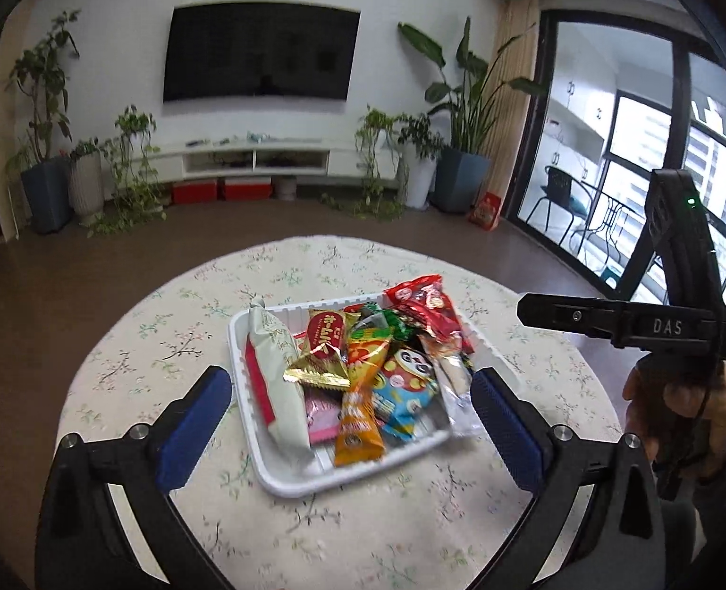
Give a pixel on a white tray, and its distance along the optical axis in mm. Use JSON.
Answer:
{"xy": [284, 485], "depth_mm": 150}

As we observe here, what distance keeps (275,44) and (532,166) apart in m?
2.33

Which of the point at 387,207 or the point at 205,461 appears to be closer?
the point at 205,461

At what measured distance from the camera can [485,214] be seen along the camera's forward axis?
2109 millimetres

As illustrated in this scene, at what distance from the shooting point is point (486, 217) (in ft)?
6.92

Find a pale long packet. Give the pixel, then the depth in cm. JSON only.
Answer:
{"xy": [274, 376], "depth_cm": 19.6}

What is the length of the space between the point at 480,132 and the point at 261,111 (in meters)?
1.64

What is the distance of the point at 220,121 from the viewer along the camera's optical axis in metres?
1.57

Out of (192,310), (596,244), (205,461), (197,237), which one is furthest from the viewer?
(596,244)

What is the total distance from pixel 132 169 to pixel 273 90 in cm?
106.9

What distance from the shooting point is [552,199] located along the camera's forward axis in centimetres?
220.3

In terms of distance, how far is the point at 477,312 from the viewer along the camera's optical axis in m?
0.38

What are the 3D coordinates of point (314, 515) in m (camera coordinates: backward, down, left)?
(-0.156, 0.152, 0.031)

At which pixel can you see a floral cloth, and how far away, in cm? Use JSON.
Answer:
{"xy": [359, 527], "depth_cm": 15.3}

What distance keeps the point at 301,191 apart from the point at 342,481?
211.6cm

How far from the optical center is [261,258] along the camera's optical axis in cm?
40.0

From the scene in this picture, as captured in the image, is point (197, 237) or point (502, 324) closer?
point (502, 324)

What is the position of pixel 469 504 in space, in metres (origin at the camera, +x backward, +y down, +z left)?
(-0.173, 0.164, -0.085)

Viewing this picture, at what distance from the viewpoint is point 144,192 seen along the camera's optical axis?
1.35 m

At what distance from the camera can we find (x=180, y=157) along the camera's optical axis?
4.585 feet

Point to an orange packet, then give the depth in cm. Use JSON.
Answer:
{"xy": [359, 414], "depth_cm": 18.5}
